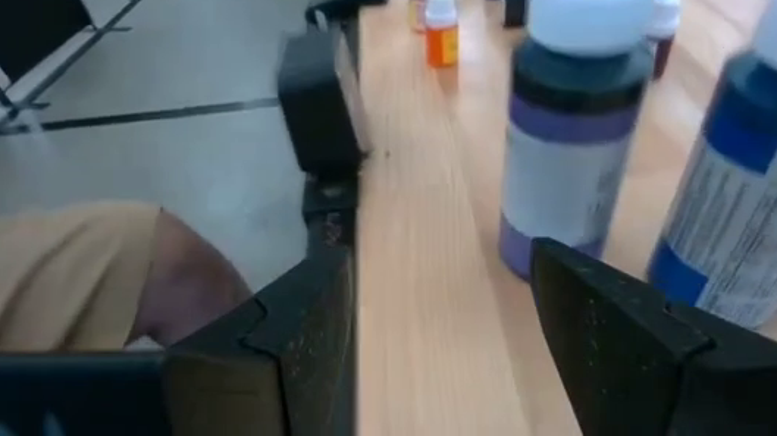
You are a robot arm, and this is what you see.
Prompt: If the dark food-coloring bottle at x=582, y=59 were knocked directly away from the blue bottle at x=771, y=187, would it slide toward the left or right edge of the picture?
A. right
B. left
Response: B

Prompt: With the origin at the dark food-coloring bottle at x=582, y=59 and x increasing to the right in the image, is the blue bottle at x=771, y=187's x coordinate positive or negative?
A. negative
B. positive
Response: B

